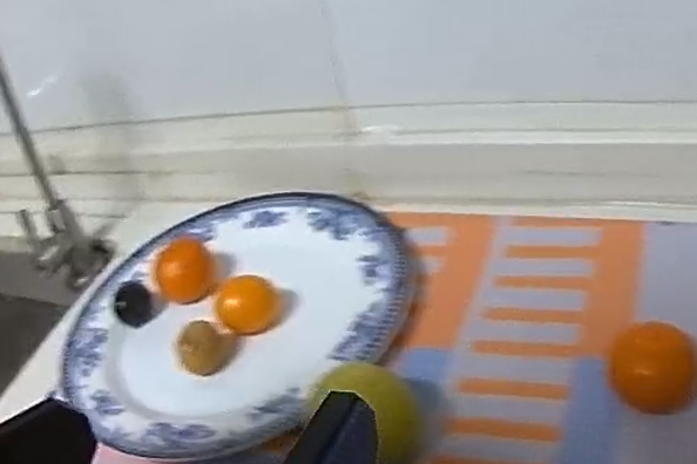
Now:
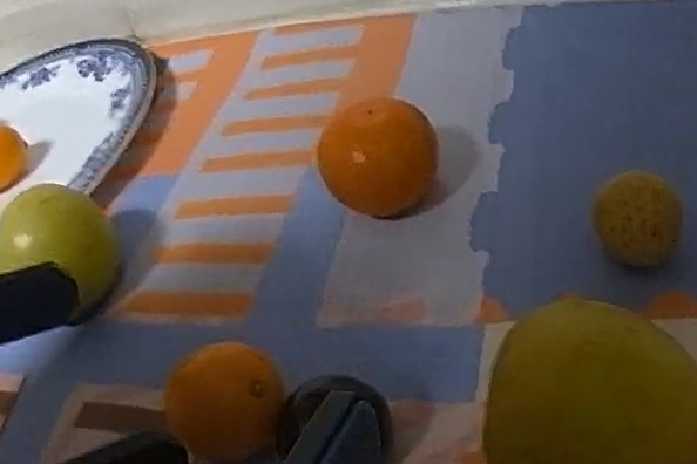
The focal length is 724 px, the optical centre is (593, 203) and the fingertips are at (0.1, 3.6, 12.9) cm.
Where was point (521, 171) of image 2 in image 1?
out of view
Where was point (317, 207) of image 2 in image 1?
[592, 399]
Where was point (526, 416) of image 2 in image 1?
out of view
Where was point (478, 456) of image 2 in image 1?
out of view
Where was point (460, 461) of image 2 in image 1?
out of view
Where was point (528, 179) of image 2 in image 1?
out of view
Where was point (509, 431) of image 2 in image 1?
out of view
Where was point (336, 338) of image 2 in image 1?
out of view
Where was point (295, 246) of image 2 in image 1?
[579, 430]
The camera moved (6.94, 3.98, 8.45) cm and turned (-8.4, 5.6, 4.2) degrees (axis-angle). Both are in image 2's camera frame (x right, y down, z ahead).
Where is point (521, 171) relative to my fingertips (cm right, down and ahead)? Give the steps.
Same point in image 1: out of view, so can't triangulate
Estimated depth ≈ 24.8 cm
Right of the camera = (x − centre x) × depth / focal length = (521 − 593) × 24.8 / 724 = -2.5 cm
Down from the camera = (y − centre y) × depth / focal length = (171 − 203) × 24.8 / 724 = -1.1 cm
From the fingertips = (right, down, depth) − fingertips = (-2.5, -1.1, 24.8) − (0.1, 3.6, 12.9) = (-2.6, -4.7, 11.9) cm
Is that point where the fingertips would close? no
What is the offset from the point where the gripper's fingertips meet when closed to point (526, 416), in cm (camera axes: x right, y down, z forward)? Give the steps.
Same point in image 1: out of view, so can't triangulate
Estimated depth ≈ 13.4 cm
Right of the camera ≈ -1.3 cm
Down from the camera ≈ 4.1 cm
From the fingertips = (right, down, depth) − fingertips = (-1.3, 4.1, 13.4) − (0.1, 3.6, 12.9) = (-1.4, 0.5, 0.5) cm
Is that point where the fingertips would close? yes
